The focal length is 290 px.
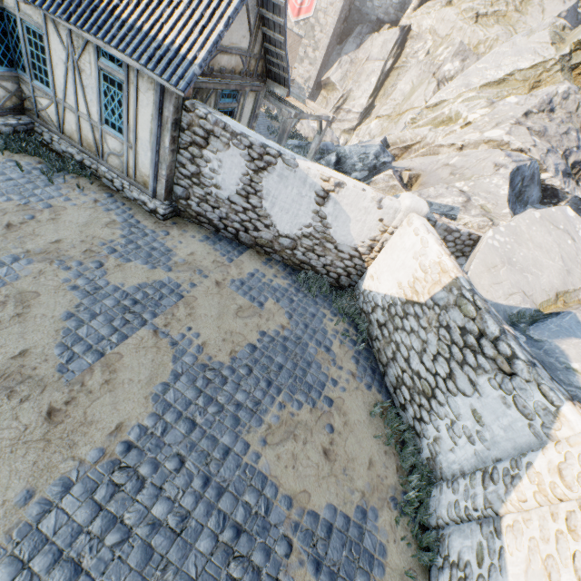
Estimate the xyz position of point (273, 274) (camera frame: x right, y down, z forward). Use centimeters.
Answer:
(-48, -46, 837)

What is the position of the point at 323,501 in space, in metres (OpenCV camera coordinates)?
(0.55, 3.49, 4.80)

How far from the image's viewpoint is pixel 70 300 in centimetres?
555

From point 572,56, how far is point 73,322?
28.9 meters

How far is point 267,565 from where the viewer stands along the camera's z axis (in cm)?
400

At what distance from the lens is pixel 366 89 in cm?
3058

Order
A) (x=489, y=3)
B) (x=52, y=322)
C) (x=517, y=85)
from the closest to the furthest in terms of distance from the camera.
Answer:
(x=52, y=322)
(x=517, y=85)
(x=489, y=3)

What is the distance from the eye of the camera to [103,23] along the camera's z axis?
5.93m

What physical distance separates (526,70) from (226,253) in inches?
942

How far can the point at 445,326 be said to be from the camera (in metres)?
5.85

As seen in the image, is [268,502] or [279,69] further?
[279,69]

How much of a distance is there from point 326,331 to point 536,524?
15.9ft

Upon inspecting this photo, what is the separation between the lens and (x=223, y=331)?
20.9 ft

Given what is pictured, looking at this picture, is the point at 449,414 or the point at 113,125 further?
the point at 113,125

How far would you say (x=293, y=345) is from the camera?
6844mm

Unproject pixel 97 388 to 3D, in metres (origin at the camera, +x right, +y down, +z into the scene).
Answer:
(-3.13, 1.60, 4.71)

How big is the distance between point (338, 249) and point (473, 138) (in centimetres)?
1022

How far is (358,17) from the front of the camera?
31875 millimetres

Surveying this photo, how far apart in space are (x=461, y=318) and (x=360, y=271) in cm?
338

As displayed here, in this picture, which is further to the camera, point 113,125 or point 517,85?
point 517,85

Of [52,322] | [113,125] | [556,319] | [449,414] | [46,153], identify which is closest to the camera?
[52,322]

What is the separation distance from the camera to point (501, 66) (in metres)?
19.7

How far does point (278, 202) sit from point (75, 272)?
193 inches
